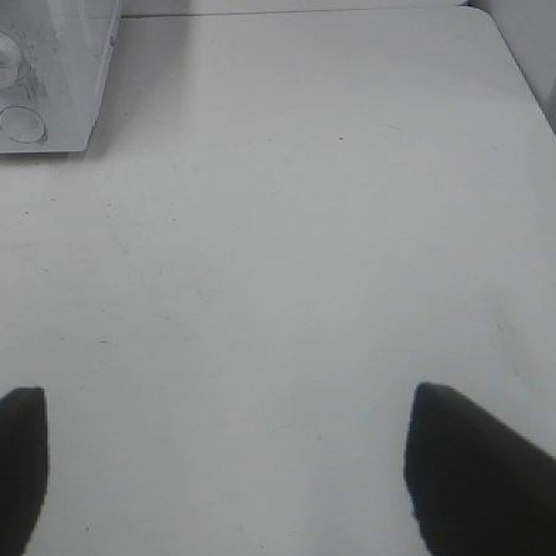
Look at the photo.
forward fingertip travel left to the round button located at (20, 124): 16.1 inches
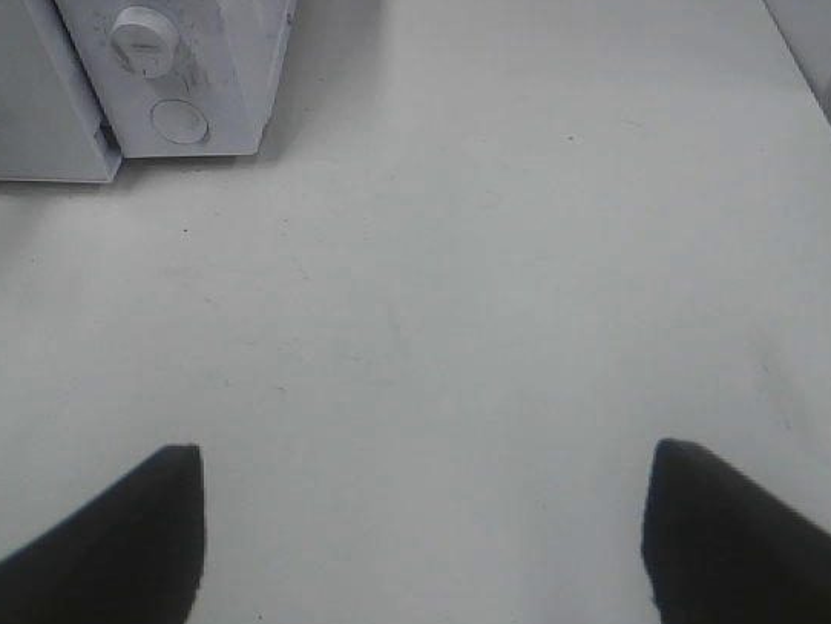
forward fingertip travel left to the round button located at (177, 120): 16.1 inches
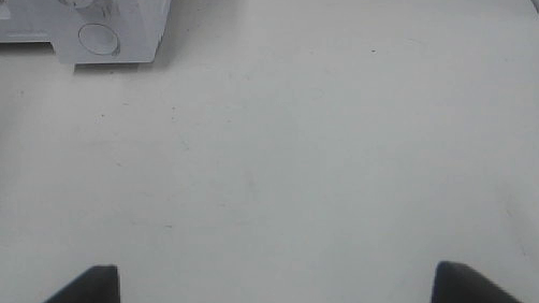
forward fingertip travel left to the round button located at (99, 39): 16.1 inches
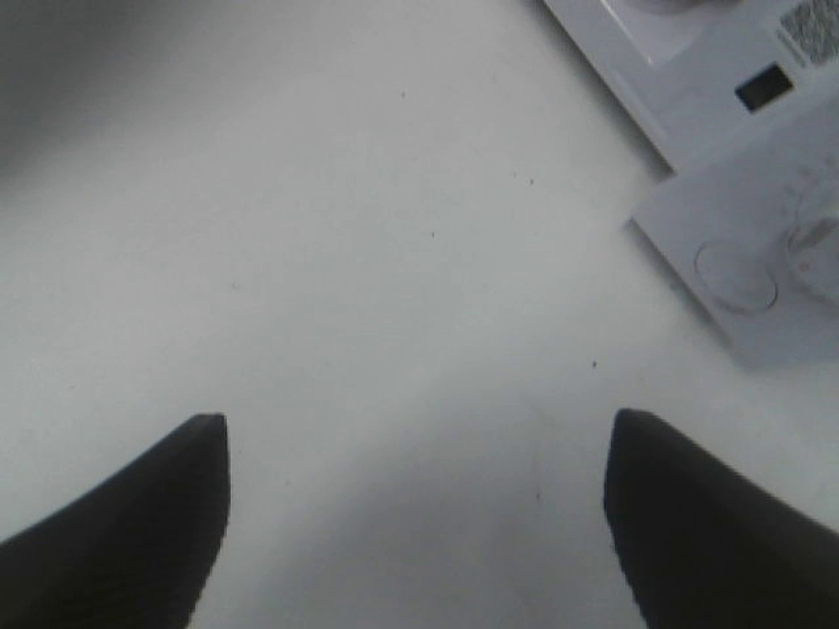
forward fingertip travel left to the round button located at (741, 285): 5.6 inches
